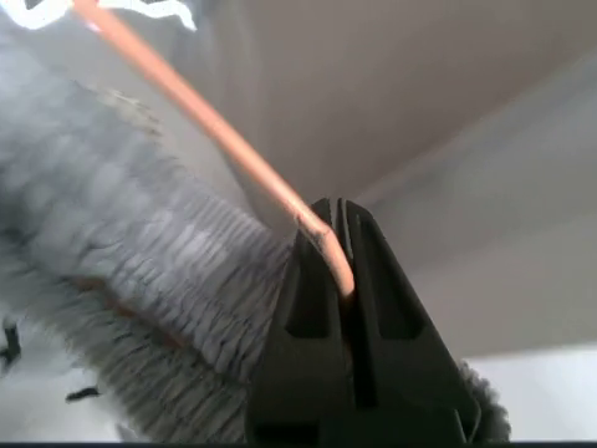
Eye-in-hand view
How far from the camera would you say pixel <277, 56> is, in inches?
50.2 in

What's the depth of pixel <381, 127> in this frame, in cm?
108.3 cm

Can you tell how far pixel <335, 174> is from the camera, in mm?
1227 mm

